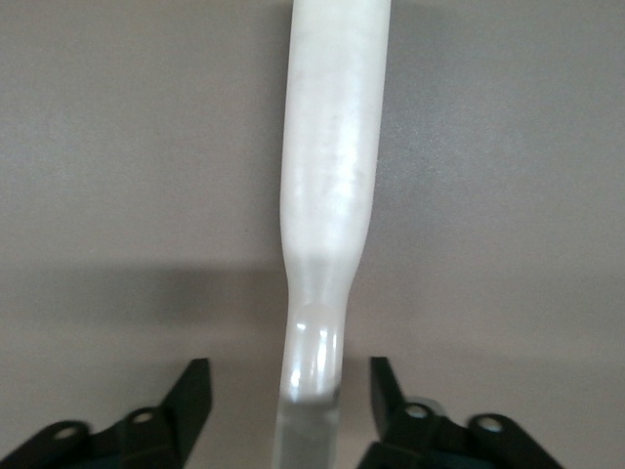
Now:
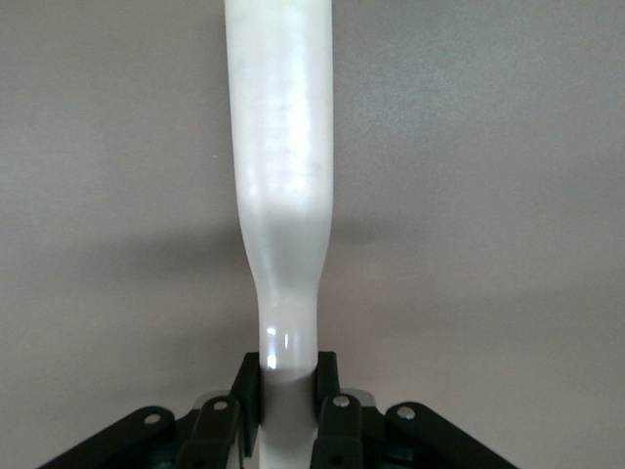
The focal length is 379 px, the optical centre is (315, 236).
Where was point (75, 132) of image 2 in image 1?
[131, 24]
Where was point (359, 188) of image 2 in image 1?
[437, 146]
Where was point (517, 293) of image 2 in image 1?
[586, 295]
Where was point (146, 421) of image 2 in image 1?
on the gripper
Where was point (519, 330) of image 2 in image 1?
[583, 339]
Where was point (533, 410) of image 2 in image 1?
[587, 439]
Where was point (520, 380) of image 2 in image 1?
[577, 399]
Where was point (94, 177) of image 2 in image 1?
[140, 78]
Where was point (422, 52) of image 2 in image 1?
[526, 16]
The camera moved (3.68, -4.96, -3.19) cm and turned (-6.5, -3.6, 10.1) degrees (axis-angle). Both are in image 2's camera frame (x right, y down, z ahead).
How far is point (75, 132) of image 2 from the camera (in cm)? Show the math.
In image 1: (131, 24)
Lens distortion: small
Without the rotation = (131, 24) rotated by (6.5, 3.6, -10.1) degrees = (109, 8)
Parallax in y = 8 − 132 = -124 px
Pixels from centre = 8 − 236 = -228 px
Depth = (focal length × move down − pixels from centre × move ahead) / parallax = (379 × (-4.96) − (-228) × (-3.19)) / (-124) = (-1879.84 − 727.32) / (-124) = -2607.16 / (-124) = 21.0 cm
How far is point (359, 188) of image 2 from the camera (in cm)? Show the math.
In image 1: (437, 146)
Lens distortion: small
Without the rotation = (437, 146) rotated by (6.5, 3.6, -10.1) degrees = (446, 73)
Parallax in y = 73 − 188 = -115 px
Pixels from centre = 73 − 236 = -163 px
Depth = (focal length × move down − pixels from centre × move ahead) / parallax = (379 × (-4.96) − (-163) × (-3.19)) / (-115) = (-1879.84 − 519.97) / (-115) = -2399.81 / (-115) = 20.9 cm
